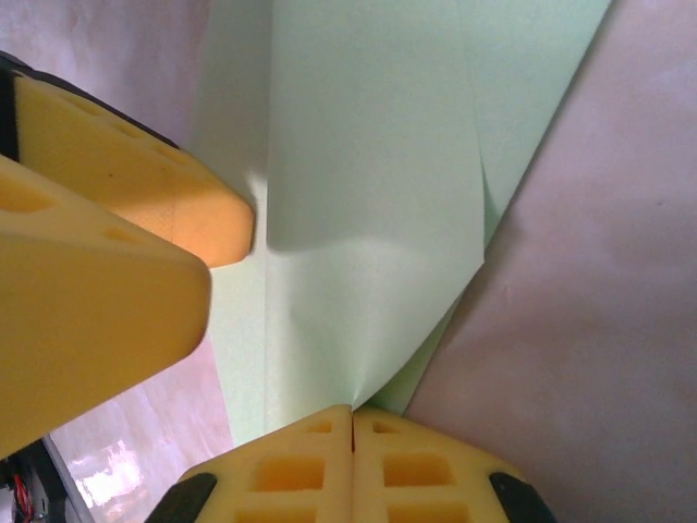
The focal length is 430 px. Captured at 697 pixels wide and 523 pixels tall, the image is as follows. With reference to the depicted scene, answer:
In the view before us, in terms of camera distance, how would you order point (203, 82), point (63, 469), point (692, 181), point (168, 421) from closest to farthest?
1. point (692, 181)
2. point (203, 82)
3. point (168, 421)
4. point (63, 469)

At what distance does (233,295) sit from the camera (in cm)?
12.1

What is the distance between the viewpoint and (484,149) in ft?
0.225

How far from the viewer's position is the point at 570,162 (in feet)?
0.199

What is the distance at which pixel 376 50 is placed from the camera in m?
0.080

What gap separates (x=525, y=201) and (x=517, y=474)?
42mm

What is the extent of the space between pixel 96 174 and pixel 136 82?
0.204 feet

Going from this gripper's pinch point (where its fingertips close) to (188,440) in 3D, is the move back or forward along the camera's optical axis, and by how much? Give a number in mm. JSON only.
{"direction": "forward", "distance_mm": 58}

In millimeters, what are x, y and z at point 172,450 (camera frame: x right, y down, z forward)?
(-67, 70, 162)

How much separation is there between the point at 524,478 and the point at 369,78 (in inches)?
2.94

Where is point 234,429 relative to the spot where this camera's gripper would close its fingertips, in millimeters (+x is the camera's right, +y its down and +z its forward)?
(-35, 15, 37)

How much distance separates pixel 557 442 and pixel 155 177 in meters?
0.100

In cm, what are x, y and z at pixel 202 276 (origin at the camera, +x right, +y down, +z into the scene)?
(-2.2, 0.1, 6.4)

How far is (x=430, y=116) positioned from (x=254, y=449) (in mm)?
64

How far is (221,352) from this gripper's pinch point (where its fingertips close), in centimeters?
5.4

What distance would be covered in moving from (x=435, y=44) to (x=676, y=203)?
4.4 centimetres

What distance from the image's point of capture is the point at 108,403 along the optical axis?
0.205m

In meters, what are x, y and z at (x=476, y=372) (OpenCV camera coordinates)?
(0.022, 0.018, 0.074)

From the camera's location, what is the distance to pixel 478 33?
0.067 meters

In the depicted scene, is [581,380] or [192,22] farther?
[192,22]

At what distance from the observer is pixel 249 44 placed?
4.09 inches

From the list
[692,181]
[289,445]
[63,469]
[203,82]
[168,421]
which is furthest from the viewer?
[63,469]

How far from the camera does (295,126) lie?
9.6 cm

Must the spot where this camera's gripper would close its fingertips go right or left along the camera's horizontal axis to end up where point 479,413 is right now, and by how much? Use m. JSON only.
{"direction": "right", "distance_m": 0.022}

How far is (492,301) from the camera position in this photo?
0.232ft

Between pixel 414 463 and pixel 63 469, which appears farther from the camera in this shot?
pixel 63 469
